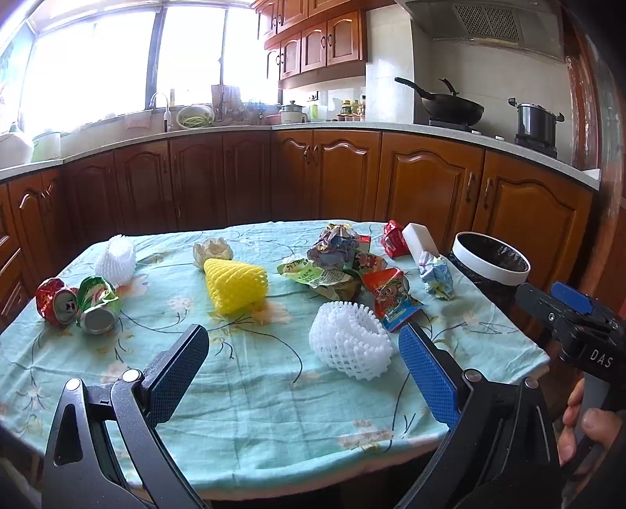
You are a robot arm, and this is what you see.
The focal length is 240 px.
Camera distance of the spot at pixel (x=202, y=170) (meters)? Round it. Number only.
1.4
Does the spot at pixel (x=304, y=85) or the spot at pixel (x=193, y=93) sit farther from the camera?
spot at pixel (x=304, y=85)
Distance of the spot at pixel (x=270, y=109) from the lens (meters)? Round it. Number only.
1.8
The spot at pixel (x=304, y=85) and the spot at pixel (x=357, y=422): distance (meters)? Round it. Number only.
2.5
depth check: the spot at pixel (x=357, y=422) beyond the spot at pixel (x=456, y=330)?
No.
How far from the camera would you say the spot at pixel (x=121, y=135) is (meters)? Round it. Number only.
1.3
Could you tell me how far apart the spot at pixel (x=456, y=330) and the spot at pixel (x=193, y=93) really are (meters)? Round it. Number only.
2.2
